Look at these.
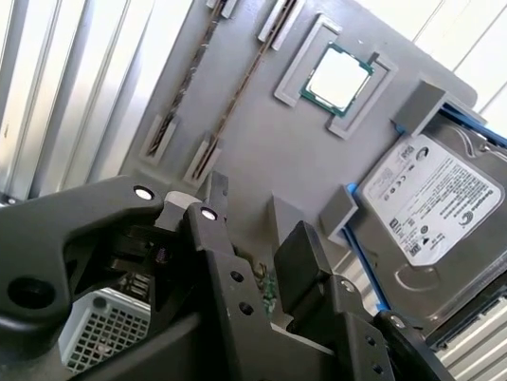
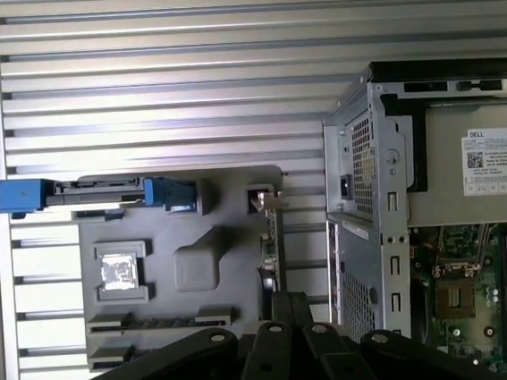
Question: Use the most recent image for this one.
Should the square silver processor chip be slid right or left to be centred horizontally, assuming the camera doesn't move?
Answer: Right.

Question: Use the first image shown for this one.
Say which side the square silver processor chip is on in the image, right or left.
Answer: Right.

